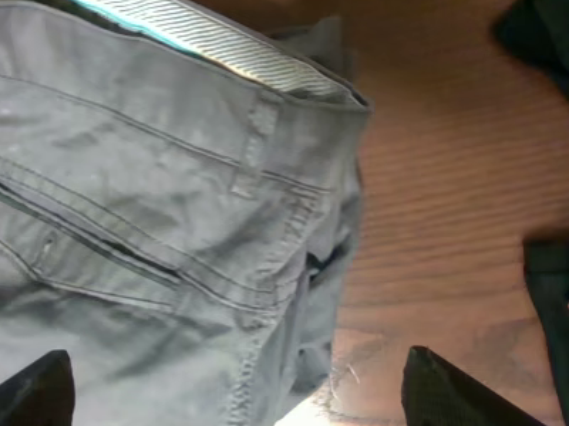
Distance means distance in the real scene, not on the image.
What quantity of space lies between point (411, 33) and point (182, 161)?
0.131 meters

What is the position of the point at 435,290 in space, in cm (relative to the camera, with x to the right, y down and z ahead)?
(7.9, 4.1, 25.2)

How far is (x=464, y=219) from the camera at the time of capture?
0.249m

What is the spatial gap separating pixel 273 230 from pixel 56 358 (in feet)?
0.494

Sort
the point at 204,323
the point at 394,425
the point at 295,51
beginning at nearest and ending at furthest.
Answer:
the point at 295,51 → the point at 204,323 → the point at 394,425

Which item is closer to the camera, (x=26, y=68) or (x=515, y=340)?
(x=26, y=68)

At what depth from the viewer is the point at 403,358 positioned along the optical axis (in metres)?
0.255

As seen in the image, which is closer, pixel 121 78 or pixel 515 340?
pixel 121 78

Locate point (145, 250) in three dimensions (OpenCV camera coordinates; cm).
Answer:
(-7.2, 1.9, 23.3)

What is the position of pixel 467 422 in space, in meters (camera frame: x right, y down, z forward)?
(0.028, 0.032, 0.073)

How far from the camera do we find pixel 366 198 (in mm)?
246

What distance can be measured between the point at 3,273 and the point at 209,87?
0.148m

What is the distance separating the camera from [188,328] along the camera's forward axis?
23.6 cm

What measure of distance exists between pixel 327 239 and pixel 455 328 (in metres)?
0.087

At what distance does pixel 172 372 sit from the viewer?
23.5 centimetres

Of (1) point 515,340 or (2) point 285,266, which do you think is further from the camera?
(1) point 515,340

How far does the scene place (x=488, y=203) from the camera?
24.9 cm

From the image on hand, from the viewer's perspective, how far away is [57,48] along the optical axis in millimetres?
215

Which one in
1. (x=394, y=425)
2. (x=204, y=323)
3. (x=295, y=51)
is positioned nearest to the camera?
(x=295, y=51)

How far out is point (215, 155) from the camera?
0.223 m

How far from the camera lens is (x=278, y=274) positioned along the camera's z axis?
0.232 meters

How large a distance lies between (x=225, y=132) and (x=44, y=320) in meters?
0.138

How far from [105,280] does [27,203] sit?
0.058 m
